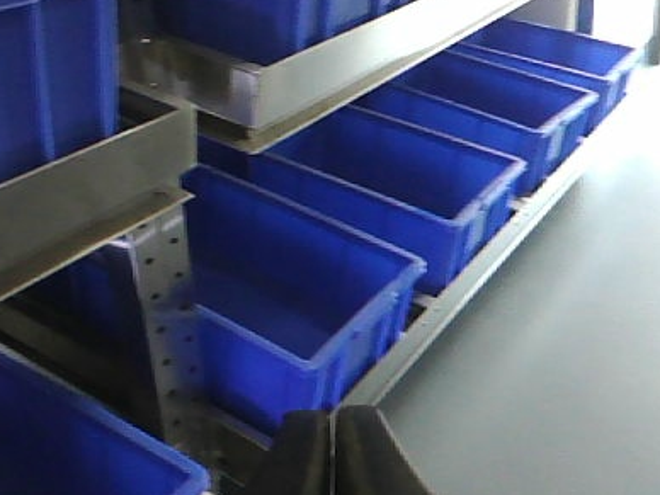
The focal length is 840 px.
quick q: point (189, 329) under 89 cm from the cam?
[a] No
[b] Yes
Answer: a
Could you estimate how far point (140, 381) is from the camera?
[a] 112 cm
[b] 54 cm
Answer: a
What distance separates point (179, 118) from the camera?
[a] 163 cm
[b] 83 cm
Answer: b
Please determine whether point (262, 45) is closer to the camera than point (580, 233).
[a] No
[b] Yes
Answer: b
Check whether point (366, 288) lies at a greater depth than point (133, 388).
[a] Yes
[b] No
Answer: a
